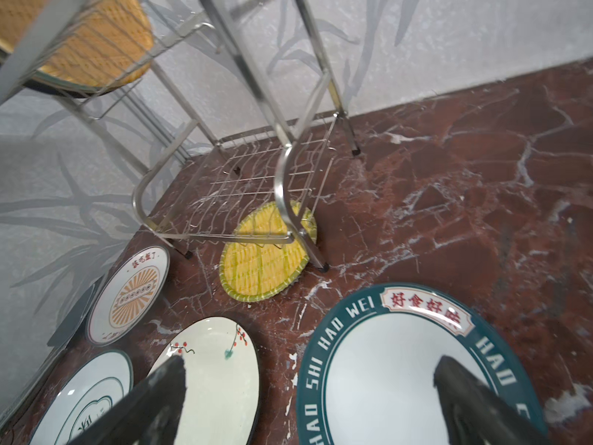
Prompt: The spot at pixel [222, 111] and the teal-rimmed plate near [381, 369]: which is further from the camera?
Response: The spot at pixel [222, 111].

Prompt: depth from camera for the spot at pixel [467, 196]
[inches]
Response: 12.5 inches.

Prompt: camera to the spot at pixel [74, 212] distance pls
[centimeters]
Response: 67.0 centimeters.

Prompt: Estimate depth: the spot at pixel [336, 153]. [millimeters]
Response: 501 millimeters.

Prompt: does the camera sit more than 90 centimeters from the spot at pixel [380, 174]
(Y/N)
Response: N.

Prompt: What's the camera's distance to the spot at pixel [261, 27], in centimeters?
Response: 51.8 centimeters.

